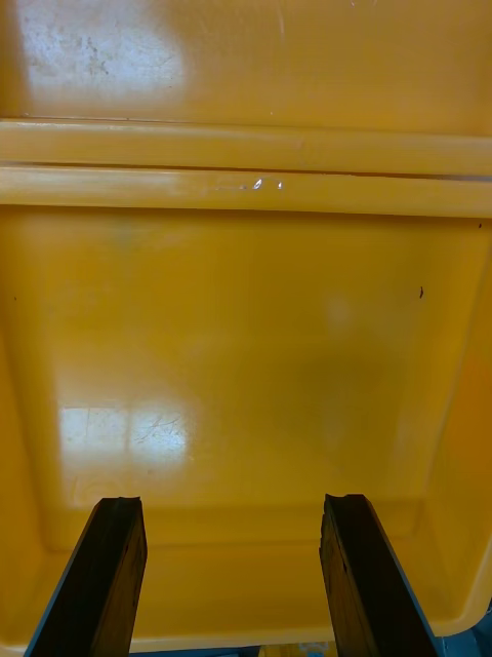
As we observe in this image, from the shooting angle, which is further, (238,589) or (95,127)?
(238,589)

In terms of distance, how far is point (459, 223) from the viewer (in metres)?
0.24

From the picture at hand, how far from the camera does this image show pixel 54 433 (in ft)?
0.89

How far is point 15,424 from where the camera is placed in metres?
0.26

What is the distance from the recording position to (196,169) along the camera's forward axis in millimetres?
163

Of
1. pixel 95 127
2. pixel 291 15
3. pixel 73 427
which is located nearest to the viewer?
pixel 95 127

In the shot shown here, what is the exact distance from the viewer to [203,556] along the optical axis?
1.033 feet

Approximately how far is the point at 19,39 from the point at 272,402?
0.806 feet

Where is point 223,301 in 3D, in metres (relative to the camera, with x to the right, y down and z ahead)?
(-0.008, -0.010, 0.246)

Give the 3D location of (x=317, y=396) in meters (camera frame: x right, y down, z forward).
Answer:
(0.056, 0.054, 0.277)

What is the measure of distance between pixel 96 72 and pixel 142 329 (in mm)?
139

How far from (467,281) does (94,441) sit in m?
0.27

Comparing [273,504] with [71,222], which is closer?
[71,222]

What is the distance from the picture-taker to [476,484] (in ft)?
0.89

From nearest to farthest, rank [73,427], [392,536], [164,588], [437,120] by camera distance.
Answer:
1. [437,120]
2. [73,427]
3. [164,588]
4. [392,536]

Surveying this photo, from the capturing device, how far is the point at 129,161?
0.523 feet

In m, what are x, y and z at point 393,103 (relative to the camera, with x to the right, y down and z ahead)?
(0.084, -0.115, 0.214)

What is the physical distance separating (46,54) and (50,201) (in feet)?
0.28

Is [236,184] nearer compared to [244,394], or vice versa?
[236,184]

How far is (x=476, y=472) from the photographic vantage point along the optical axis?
0.27 m

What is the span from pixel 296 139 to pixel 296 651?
0.36 meters

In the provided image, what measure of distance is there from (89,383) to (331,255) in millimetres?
173

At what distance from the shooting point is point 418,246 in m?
0.24
